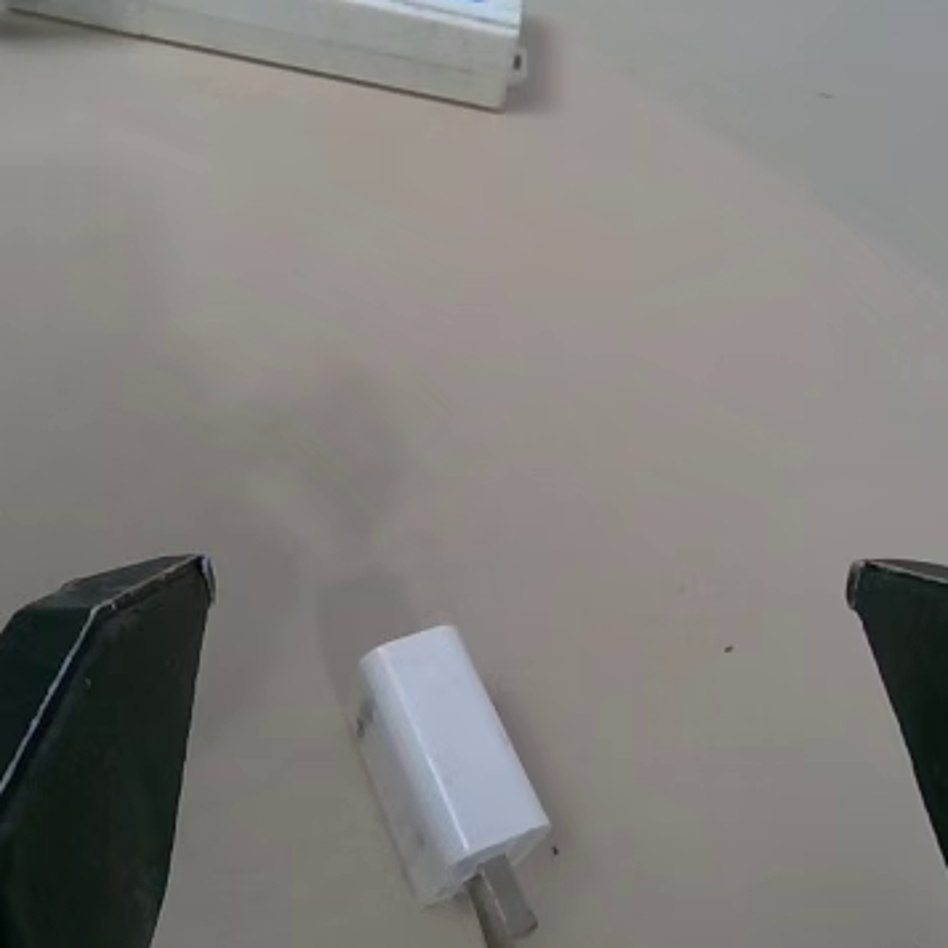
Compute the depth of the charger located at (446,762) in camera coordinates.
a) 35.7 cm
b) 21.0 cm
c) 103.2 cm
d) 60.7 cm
b) 21.0 cm

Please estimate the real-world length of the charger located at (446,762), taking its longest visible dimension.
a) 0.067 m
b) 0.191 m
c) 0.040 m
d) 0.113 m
a) 0.067 m

